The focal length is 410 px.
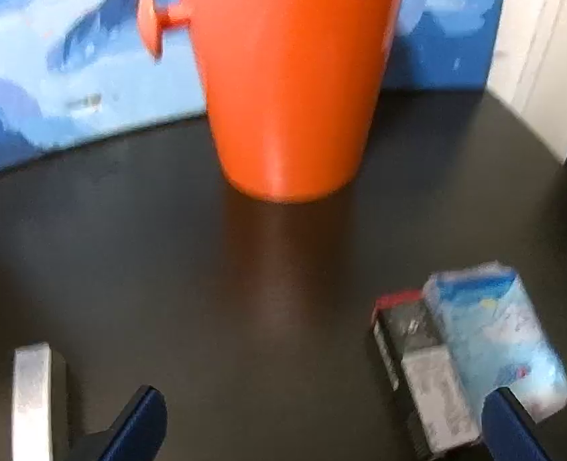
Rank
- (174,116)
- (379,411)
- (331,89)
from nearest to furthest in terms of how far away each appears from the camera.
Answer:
(379,411), (331,89), (174,116)

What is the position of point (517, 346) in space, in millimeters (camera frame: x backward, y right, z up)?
(-154, 102, -49)

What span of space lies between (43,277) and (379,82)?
0.215m

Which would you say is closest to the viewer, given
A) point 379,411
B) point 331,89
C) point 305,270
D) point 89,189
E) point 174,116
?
point 379,411

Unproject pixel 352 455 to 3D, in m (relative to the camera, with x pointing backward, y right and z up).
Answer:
(-0.142, 0.026, -0.088)

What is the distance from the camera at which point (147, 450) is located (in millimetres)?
93

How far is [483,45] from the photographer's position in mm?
311

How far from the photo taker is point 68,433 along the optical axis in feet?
0.485

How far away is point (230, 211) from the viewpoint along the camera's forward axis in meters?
0.235

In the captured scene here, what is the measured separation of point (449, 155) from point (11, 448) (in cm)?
31.6

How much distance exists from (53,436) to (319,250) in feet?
0.511

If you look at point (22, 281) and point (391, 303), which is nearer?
point (391, 303)

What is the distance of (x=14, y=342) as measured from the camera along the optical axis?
18.1cm

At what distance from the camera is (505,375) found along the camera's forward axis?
147mm

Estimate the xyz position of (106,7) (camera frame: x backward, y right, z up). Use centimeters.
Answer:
(-23.3, -12.2, 15.5)

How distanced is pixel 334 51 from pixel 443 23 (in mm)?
190

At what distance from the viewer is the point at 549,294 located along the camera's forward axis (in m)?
0.189

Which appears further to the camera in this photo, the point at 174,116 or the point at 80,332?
the point at 174,116

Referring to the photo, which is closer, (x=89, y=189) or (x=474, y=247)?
(x=474, y=247)

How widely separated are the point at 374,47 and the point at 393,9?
0.068ft

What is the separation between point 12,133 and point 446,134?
1.093 ft

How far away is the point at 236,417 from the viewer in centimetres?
15.5

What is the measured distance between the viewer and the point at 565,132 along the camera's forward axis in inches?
14.13
